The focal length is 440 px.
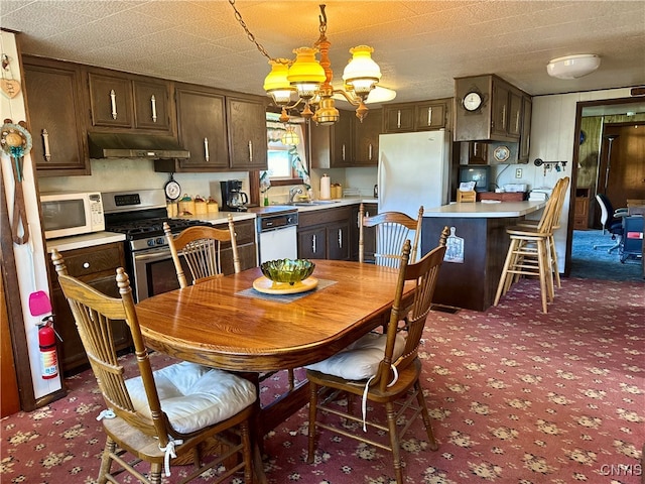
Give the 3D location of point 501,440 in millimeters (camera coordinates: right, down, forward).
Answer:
(854, 946, 2105)

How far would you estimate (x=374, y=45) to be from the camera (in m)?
2.80

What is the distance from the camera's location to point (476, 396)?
8.23 ft

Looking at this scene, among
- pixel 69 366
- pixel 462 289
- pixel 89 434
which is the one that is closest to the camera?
pixel 89 434

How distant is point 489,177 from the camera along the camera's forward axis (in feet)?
18.1

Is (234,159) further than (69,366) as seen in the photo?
Yes

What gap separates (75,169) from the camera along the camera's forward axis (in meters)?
3.07

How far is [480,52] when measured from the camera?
3.04m

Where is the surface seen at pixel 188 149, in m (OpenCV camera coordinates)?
(-1.19, -0.82, 3.92)

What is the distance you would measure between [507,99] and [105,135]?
3569 mm

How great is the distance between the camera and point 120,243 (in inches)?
120

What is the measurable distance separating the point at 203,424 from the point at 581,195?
9.36 meters

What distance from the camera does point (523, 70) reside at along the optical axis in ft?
12.1

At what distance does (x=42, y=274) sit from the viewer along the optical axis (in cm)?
252

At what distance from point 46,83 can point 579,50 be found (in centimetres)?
360

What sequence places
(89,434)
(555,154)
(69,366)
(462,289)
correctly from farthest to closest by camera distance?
(555,154), (462,289), (69,366), (89,434)

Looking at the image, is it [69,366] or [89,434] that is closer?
[89,434]

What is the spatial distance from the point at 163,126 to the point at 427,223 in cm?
246

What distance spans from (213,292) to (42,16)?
62.2 inches

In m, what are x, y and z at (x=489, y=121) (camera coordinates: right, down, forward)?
(1.48, -1.07, 3.91)

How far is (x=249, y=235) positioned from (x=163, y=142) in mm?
1117

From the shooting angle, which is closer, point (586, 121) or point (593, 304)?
point (593, 304)

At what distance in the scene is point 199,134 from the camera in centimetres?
400
